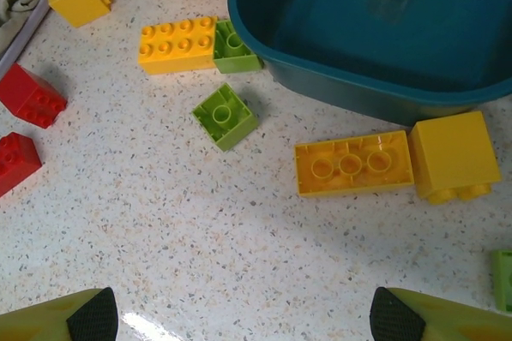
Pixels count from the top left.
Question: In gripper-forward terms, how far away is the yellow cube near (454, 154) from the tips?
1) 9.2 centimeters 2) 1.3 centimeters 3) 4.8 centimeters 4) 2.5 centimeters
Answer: 1)

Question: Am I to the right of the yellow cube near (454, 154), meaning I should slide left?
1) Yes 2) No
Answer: 2)

